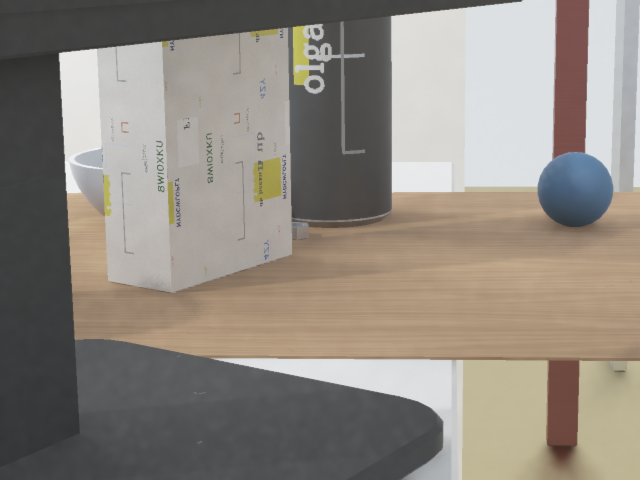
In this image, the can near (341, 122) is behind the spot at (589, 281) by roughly 105 mm.
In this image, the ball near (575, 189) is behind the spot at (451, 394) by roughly 239 mm.
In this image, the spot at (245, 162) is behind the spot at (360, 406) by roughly 207 mm.
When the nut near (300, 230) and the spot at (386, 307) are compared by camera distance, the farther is the nut near (300, 230).
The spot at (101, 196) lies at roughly 731 mm from the camera.
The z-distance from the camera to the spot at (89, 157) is 781 mm.
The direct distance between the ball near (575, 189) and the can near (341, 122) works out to 127 mm.
